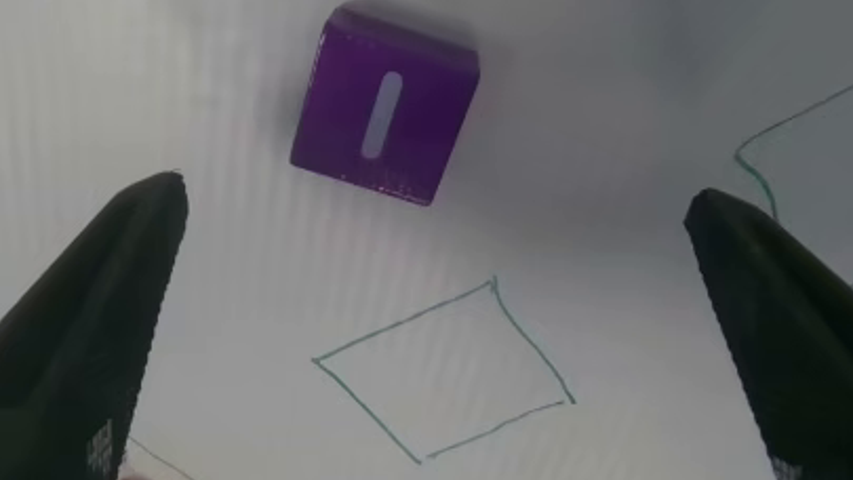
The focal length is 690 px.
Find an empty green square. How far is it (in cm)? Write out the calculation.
Position in the image: (447, 371)
Edges: (370, 414), (531, 341)
Size in pixels = √((531 - 370)² + (414 - 341)²) = 177 px
Actual size ≈ 4.9 cm
Distance = focal length × actual size / size in pixels = 690 × 4.9 / 177 = 19.1 cm
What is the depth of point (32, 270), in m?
0.174
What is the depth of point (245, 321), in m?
0.176
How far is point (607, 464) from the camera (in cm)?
18.8
